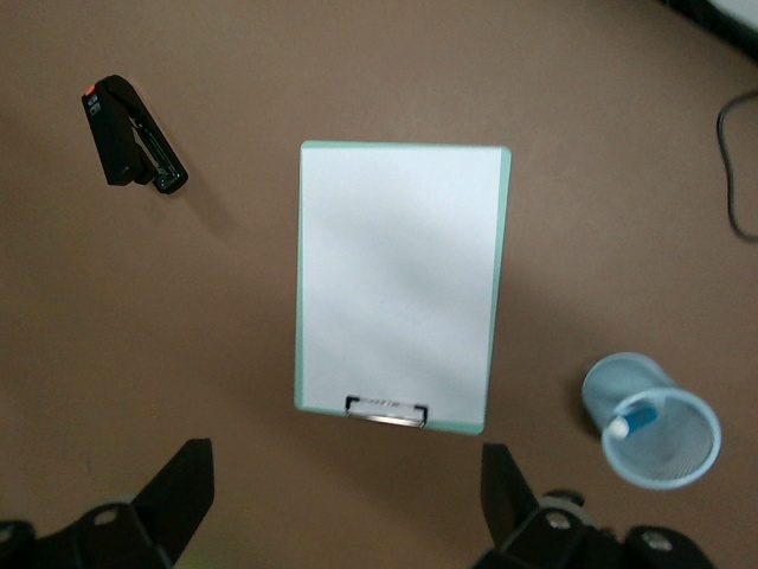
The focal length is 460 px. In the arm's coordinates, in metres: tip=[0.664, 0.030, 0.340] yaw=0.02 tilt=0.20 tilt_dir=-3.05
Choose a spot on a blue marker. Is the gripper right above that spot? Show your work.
Blue marker: pixel (636, 415)
Spot straight below the gripper: (430, 300)
Error right in the image: about 0.200 m
Error up in the image: about -0.100 m
Image right, in the arm's axes = (cos(yaw), sin(yaw)) = (cos(0.02), sin(0.02)) = (1.000, 0.020)
Image up, in the arm's axes = (-sin(yaw), cos(yaw)) = (-0.020, 1.000)
Move = error right * image right + error up * image up = 0.200 * (1.000, 0.020) + (-0.100) * (-0.020, 1.000) = (0.202, -0.096) m
Target = tip + move = (0.664, 0.030) + (0.202, -0.096) = (0.866, -0.066) m
Length of the move = sqrt(0.202^2 + (-0.096)^2) = 0.224 m
Lined up (within 0.02 m)? 0.224 >= 0.02, so no
